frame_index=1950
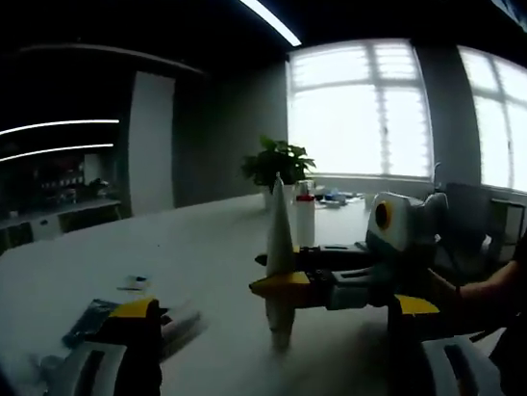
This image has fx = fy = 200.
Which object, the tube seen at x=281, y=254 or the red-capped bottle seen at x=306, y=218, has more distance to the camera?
It would be the red-capped bottle.
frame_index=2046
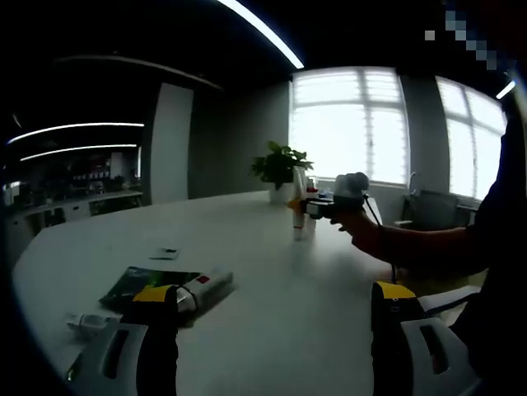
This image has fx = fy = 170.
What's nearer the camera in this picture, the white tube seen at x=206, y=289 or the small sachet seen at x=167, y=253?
That would be the white tube.
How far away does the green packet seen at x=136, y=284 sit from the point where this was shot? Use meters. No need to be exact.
Roughly 0.2 m from the viewpoint.
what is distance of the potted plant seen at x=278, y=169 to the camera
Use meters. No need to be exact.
Somewhere near 0.9 m.
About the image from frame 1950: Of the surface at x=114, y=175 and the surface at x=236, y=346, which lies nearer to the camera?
The surface at x=236, y=346 is closer to the camera.
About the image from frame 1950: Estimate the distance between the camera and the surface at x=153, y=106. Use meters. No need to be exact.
About 2.4 m.
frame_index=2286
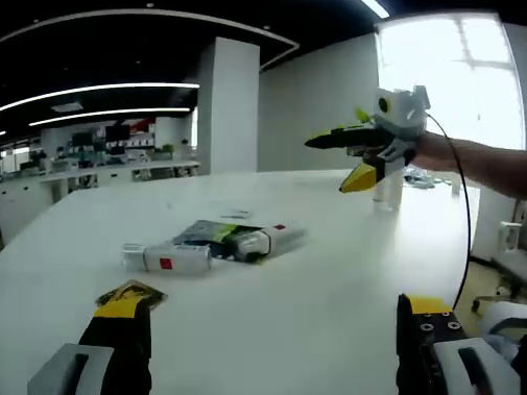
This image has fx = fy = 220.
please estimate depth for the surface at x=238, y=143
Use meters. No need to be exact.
I'd estimate 3.0 m.
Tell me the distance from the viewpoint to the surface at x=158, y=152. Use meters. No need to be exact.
Its depth is about 4.3 m.
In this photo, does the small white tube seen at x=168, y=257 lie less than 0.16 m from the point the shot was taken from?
no
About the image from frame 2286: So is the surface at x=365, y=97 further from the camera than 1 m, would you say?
yes
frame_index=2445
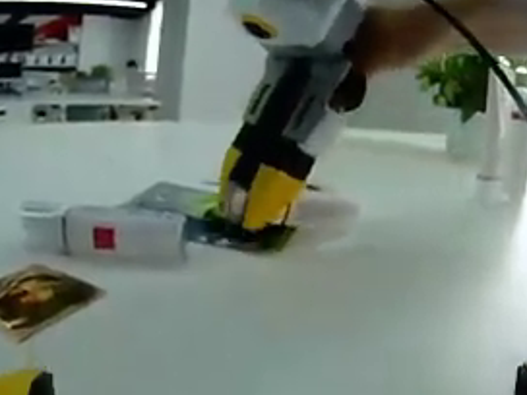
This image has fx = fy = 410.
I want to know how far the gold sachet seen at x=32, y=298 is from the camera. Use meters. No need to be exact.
Somewhere near 0.2 m.
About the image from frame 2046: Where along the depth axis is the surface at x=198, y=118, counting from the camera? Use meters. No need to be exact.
It's about 3.3 m away.
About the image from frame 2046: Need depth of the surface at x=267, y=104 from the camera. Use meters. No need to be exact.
Approximately 2.5 m.
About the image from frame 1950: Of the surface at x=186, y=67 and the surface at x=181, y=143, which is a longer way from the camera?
The surface at x=181, y=143 is the farther one.
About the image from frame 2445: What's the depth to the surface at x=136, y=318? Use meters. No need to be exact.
The camera is 0.2 m from the surface at x=136, y=318.
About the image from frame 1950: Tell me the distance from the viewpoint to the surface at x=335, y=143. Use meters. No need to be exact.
Roughly 2.2 m.
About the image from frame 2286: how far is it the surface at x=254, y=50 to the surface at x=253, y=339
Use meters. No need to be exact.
About 3.6 m apart.
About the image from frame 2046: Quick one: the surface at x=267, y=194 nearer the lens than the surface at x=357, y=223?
no
